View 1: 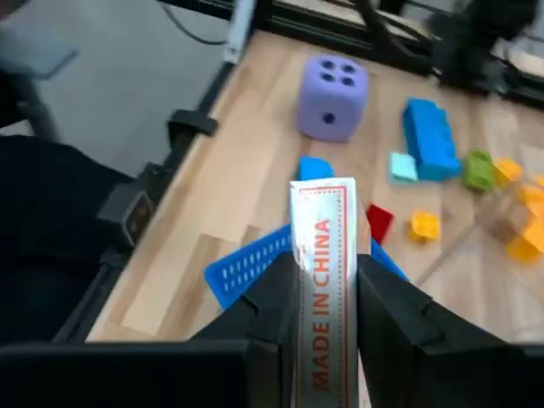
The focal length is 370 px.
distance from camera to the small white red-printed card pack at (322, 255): 0.095 m
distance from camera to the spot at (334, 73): 0.451 m
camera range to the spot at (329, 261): 0.094 m
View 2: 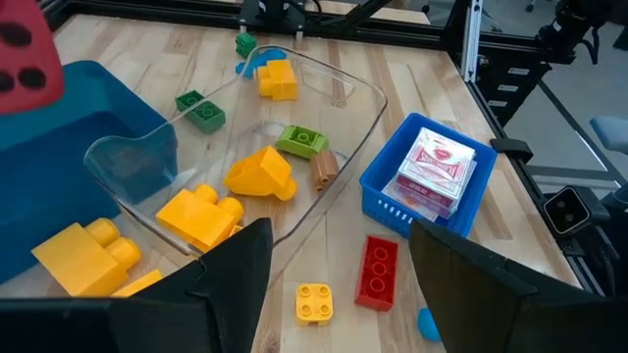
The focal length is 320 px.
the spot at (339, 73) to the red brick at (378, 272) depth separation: 0.248 m
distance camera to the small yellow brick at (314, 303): 0.275 m
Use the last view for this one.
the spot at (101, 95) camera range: 0.411 m
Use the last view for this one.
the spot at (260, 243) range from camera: 0.087 m
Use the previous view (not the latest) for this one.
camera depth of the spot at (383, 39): 0.602 m
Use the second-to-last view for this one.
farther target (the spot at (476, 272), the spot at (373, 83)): The spot at (373, 83)
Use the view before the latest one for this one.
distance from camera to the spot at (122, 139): 1.408 m
